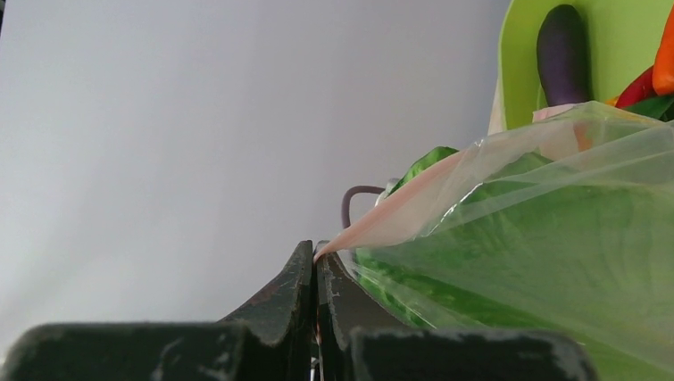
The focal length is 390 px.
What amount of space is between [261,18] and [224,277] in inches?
19.47

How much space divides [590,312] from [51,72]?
88.4cm

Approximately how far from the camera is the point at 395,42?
74.3 centimetres

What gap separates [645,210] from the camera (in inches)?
7.10

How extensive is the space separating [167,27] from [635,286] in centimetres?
79.1

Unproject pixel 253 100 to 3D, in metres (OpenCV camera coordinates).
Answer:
(-0.157, -0.170, 0.726)

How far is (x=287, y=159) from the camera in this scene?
730 mm

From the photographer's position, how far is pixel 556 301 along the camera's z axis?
0.546 feet

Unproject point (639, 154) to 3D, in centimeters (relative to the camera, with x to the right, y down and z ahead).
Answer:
(15.8, -1.9, 20.4)

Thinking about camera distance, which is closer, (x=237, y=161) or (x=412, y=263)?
(x=412, y=263)

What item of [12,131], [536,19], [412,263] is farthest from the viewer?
[12,131]

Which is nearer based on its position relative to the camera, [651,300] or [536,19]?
[651,300]

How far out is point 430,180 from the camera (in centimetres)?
15.5

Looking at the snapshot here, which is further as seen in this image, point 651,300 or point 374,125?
point 374,125

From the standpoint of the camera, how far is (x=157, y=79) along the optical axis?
2.349 feet

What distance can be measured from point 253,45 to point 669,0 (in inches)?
23.57

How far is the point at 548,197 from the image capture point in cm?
17.3

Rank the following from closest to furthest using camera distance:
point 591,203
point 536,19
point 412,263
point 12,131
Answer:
point 412,263 → point 591,203 → point 536,19 → point 12,131

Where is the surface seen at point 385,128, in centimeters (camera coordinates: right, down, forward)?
(9.1, -11.7, 74.2)

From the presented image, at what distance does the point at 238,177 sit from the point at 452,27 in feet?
1.643

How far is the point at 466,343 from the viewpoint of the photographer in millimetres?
33

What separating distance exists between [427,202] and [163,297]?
697 mm

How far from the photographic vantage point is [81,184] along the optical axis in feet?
2.322
